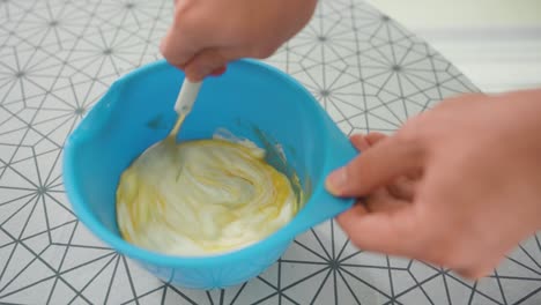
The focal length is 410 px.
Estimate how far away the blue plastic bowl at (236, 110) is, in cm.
45.2
